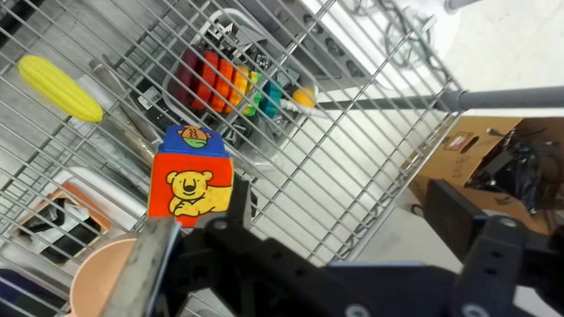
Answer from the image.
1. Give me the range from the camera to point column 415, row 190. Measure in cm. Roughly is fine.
129
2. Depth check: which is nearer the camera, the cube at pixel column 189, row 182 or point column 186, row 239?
point column 186, row 239
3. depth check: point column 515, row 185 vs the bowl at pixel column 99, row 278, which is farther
point column 515, row 185
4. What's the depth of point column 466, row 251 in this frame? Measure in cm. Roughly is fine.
13
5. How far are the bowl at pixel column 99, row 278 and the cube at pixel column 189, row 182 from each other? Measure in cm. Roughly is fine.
16
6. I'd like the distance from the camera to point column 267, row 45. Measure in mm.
869
